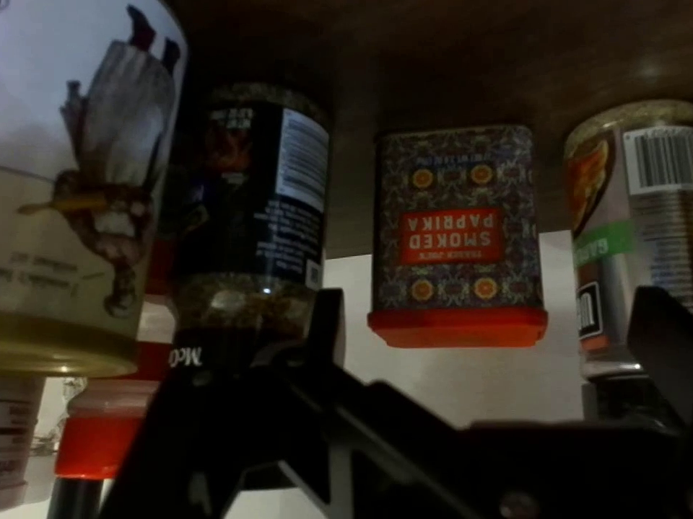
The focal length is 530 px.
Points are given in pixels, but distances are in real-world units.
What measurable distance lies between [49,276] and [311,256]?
0.267 feet

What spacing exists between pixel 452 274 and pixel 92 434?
0.133m

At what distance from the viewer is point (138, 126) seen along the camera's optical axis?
141 mm

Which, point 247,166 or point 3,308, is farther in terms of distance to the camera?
point 247,166

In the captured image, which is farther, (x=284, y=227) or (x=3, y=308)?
(x=284, y=227)

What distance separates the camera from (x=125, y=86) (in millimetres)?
139

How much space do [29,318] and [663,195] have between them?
18.4cm

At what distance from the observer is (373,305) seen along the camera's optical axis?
0.196 metres

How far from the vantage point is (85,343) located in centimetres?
12.1

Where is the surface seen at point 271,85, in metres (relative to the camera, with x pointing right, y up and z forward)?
(-0.026, 0.061, 0.188)

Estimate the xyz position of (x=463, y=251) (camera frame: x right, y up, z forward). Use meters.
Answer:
(0.043, 0.003, 0.190)

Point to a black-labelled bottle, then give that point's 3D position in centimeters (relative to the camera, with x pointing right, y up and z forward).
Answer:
(256,209), at (-2.8, 1.6, 17.3)

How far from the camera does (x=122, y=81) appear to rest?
0.454 ft

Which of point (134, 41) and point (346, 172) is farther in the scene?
point (346, 172)

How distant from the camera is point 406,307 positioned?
18.9 centimetres

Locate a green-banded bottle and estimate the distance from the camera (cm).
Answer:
[656,238], 16.8 cm

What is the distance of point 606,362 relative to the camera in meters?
0.170

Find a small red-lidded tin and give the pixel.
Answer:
[458, 231]

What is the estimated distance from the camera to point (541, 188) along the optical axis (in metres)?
0.258
